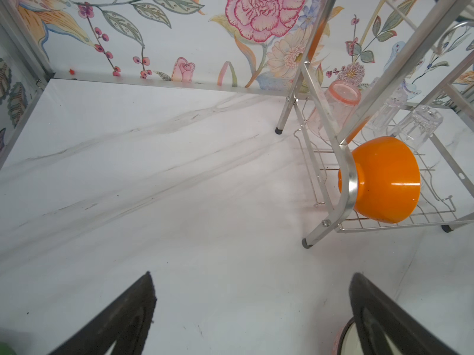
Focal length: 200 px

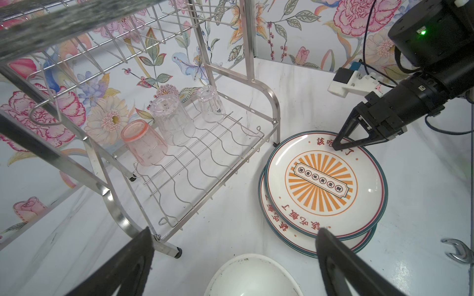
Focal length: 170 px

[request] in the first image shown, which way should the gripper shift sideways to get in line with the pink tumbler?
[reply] right
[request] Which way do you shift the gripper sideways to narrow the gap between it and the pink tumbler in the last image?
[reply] left
